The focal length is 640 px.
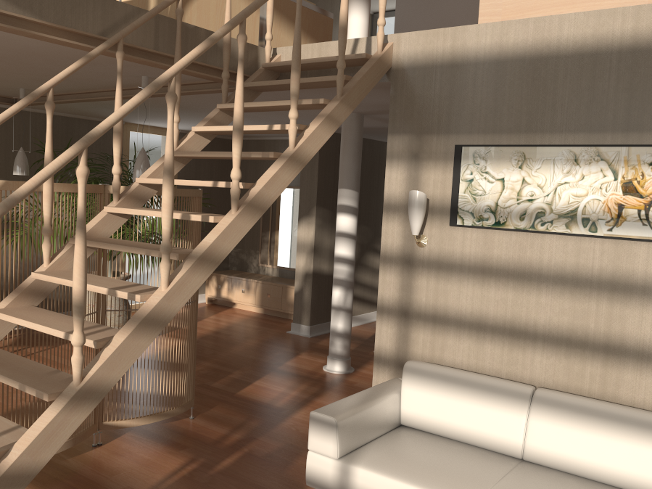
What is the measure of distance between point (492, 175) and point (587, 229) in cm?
61

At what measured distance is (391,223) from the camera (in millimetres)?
4179

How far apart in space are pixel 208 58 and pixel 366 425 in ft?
8.44

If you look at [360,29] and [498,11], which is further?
[360,29]

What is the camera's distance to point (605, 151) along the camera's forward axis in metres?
3.41

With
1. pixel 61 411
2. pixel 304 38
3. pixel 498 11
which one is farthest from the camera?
pixel 304 38

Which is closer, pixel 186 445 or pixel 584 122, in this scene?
pixel 584 122

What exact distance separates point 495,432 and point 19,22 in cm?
321

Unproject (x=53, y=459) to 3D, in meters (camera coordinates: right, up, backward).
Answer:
(-1.62, -1.28, -3.79)

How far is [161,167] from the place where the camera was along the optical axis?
152 inches

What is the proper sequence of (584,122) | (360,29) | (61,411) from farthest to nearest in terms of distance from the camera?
(360,29)
(584,122)
(61,411)

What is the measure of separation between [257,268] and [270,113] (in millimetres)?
3519

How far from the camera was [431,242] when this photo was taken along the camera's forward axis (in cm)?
402

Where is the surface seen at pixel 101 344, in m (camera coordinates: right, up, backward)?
(-0.92, -0.41, -2.61)

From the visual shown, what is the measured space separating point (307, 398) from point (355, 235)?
62.5 inches

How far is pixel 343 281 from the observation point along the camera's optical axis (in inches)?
235

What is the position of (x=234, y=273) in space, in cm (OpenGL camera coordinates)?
(-129, -41, -906)

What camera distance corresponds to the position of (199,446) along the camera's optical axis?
4.12 m

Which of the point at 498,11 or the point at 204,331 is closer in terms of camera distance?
the point at 498,11

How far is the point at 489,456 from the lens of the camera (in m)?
3.23

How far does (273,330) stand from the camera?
7.66 meters

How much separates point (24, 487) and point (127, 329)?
2.25 feet

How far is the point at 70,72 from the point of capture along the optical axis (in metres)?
3.33
